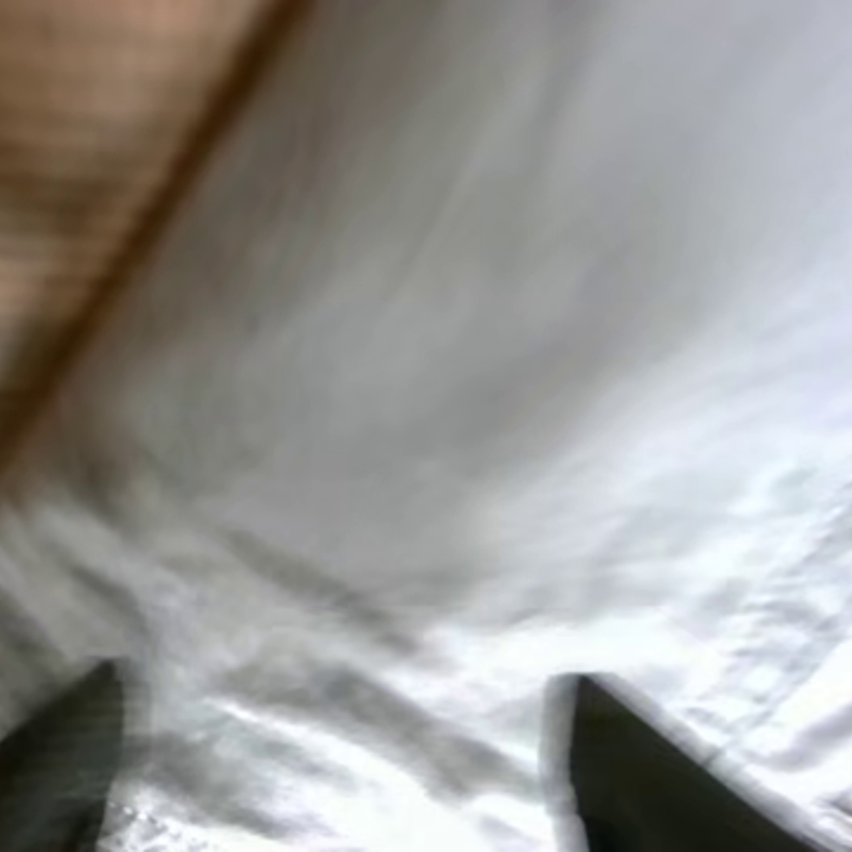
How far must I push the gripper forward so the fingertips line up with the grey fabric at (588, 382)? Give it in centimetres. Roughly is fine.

~7 centimetres

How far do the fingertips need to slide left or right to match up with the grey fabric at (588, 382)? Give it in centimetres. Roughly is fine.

right: 5 centimetres

